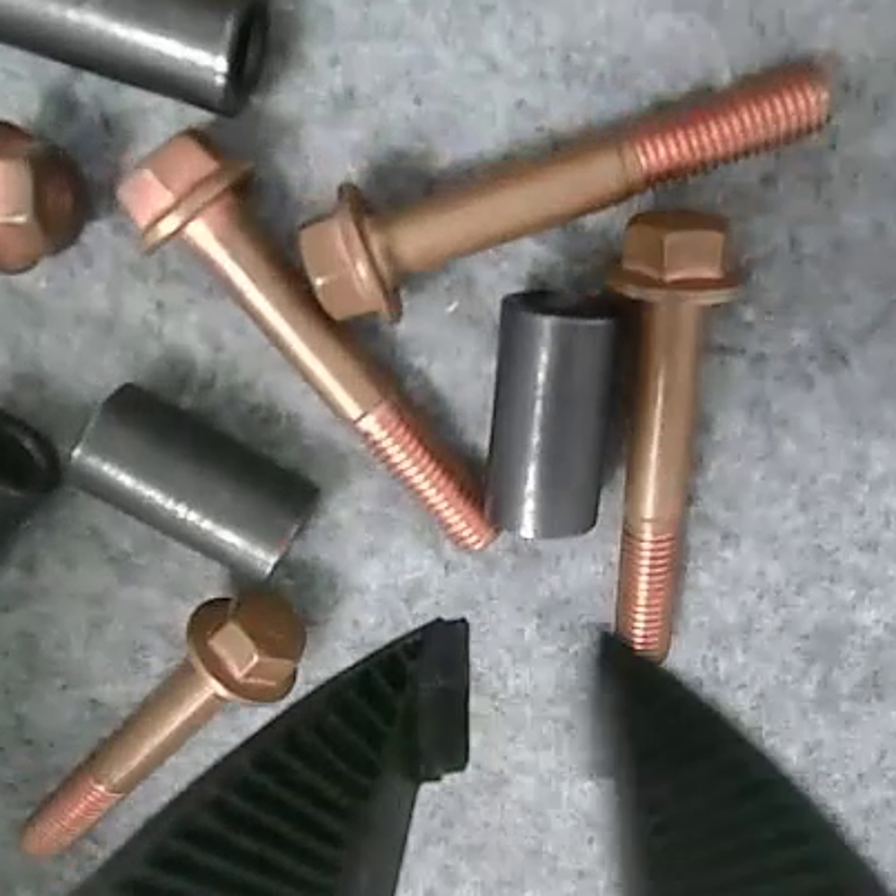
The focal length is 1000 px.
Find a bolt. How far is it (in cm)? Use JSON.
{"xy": [659, 432], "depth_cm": 15.0}
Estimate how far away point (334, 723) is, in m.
0.11
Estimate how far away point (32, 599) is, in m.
0.17
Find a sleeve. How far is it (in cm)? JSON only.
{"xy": [548, 412], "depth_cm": 14.5}
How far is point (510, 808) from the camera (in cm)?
19.1
